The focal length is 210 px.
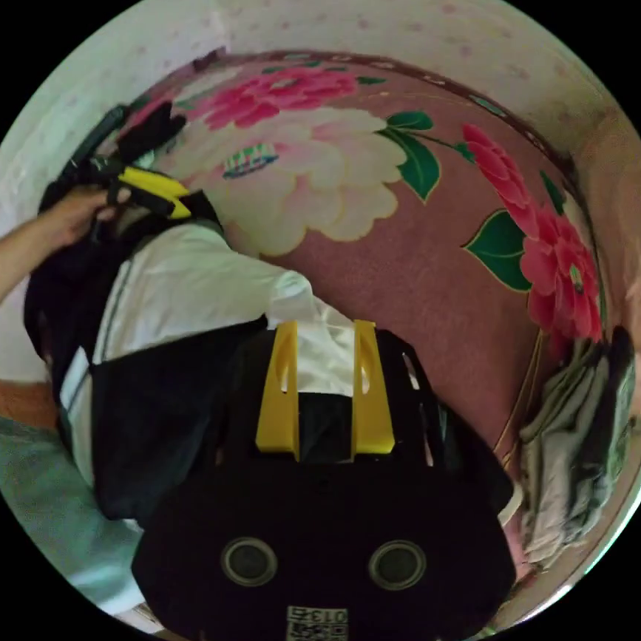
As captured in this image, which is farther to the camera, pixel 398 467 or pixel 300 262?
pixel 300 262

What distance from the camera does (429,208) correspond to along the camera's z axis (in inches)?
10.15

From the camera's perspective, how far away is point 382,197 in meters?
0.26

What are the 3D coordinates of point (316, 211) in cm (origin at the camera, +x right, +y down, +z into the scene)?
(-0.5, -14.8, 26.0)

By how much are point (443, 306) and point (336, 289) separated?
0.13m

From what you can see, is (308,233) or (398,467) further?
(308,233)

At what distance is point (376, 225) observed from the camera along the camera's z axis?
253mm

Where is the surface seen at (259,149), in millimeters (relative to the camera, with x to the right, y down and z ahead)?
(-114, -315, 299)

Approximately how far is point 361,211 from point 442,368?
0.23 metres

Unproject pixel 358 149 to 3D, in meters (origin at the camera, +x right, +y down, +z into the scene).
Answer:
(0.067, -0.298, 0.288)

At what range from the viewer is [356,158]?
28.2 cm

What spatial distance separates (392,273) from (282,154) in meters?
0.28

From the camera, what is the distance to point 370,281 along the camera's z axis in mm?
237

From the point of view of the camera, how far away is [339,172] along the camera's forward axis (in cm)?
27.6

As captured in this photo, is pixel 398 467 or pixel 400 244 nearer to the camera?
pixel 398 467

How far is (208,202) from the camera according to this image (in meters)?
0.25

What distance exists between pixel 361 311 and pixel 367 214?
13.8 centimetres

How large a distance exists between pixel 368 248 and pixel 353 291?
6.2cm

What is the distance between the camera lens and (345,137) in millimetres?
297

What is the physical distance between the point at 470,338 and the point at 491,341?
37 mm

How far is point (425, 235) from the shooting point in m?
0.25
